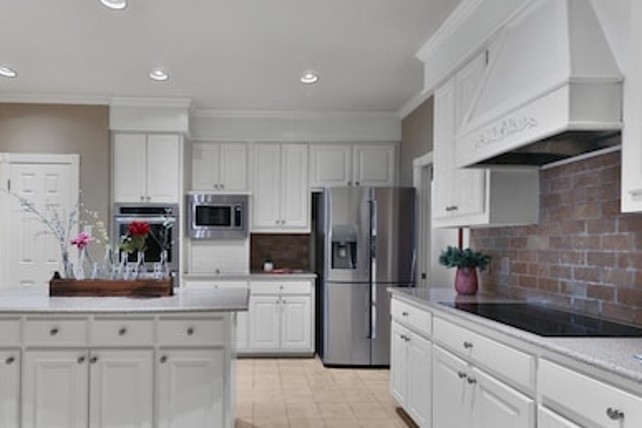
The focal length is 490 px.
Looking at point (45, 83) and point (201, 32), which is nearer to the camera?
point (201, 32)

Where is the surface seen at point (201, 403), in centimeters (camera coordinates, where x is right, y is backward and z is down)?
(-64, -251, 101)

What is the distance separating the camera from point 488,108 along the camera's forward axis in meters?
2.65

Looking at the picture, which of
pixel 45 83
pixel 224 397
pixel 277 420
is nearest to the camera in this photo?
pixel 224 397

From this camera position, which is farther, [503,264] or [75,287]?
[503,264]

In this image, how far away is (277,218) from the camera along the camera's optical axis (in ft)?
17.5

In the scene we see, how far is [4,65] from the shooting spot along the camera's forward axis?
12.5 feet

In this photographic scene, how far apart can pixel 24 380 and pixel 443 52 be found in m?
3.22

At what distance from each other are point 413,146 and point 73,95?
3391mm

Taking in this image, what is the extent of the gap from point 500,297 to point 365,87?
2.28 m

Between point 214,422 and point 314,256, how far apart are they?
3146mm

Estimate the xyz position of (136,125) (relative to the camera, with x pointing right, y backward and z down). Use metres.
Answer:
(-1.83, -4.74, -0.88)

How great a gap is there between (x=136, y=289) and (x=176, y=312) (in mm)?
619

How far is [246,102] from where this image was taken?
16.5 ft

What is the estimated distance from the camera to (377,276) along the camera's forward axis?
491cm

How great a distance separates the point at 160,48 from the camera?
3573mm

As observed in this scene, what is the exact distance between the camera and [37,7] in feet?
9.44

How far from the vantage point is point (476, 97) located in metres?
2.81

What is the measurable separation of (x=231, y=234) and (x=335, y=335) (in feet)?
4.91

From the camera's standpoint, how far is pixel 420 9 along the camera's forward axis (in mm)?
3154

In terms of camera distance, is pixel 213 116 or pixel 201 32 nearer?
pixel 201 32

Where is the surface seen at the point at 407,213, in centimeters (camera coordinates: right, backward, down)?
(82, -499, 0)

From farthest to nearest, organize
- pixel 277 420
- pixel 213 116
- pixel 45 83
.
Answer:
pixel 213 116 > pixel 45 83 > pixel 277 420
